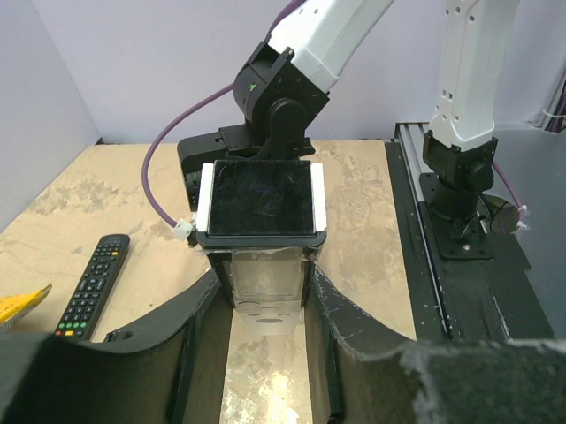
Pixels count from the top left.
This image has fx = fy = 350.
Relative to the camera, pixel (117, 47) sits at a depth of 72.6 cm.
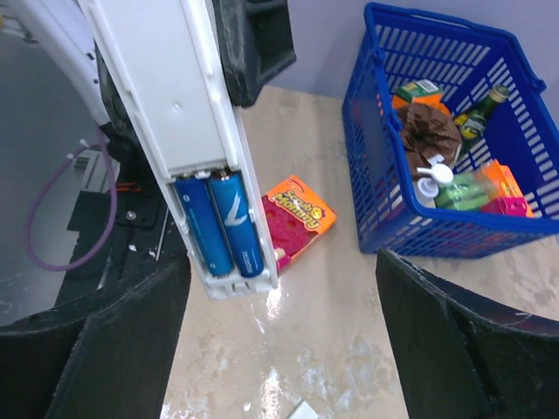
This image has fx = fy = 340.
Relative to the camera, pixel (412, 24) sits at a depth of 57.3 cm.
